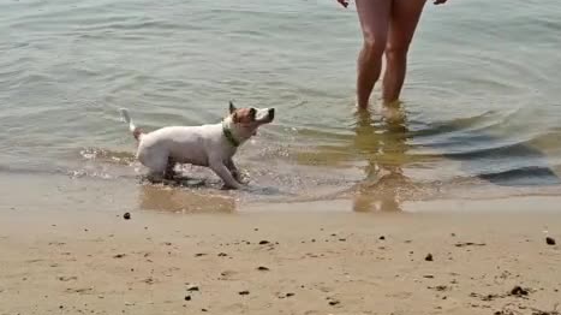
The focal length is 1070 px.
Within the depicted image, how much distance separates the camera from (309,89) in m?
7.86

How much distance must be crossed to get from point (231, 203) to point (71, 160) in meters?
1.30

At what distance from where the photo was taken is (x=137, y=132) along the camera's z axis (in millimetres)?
6181

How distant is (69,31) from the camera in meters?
9.59

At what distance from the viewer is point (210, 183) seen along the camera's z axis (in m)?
6.00

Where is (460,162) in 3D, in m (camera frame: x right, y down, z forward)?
(1.05, 0.03, 6.23)

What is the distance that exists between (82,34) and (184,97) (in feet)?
7.53

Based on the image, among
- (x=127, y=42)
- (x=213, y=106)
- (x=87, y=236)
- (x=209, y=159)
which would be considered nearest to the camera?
(x=87, y=236)

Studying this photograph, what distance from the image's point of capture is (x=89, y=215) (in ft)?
17.0

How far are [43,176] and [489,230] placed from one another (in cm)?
257

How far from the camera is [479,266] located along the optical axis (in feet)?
13.7

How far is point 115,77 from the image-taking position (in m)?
8.08

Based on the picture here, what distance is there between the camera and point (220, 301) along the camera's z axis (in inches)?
149

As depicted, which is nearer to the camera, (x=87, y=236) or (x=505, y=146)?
(x=87, y=236)

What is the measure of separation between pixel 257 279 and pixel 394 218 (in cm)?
124

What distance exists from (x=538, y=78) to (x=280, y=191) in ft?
10.5

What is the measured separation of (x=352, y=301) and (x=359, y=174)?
2306mm

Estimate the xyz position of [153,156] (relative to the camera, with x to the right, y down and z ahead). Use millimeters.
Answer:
(-705, -3, 5925)

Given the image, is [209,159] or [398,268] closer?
[398,268]

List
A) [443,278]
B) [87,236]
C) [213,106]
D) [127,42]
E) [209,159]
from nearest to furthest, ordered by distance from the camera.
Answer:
[443,278]
[87,236]
[209,159]
[213,106]
[127,42]

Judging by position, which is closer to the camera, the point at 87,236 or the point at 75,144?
the point at 87,236

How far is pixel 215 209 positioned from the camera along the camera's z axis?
5371mm

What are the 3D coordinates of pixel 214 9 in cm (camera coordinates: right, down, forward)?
(-64, -145, 1041)
